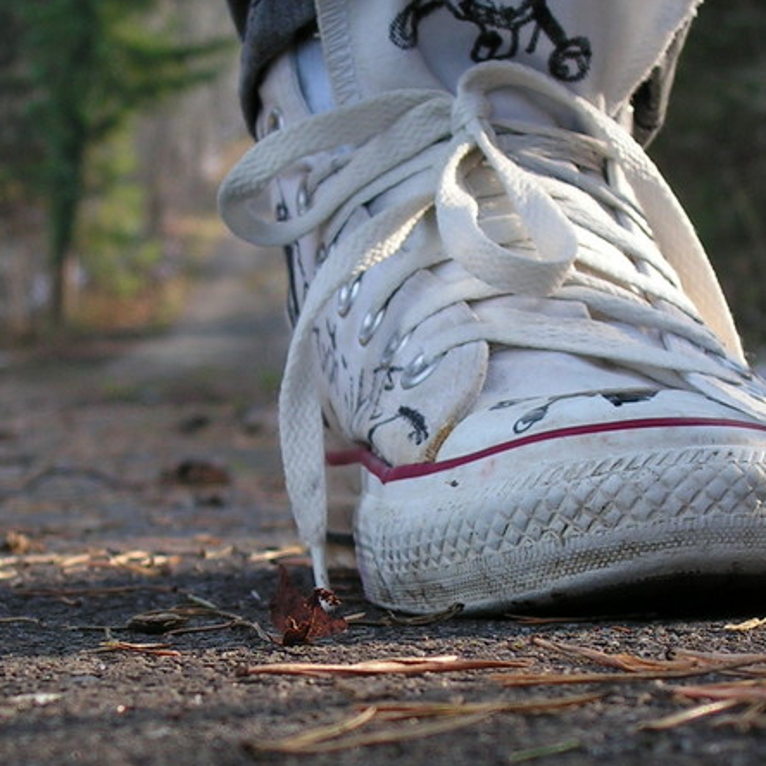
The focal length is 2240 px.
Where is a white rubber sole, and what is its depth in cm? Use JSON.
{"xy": [618, 525], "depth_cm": 40.8}
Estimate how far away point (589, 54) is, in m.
0.495
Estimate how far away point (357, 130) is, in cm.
48.5
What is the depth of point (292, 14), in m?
0.501
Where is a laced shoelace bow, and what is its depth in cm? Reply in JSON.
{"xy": [483, 233], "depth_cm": 45.6}
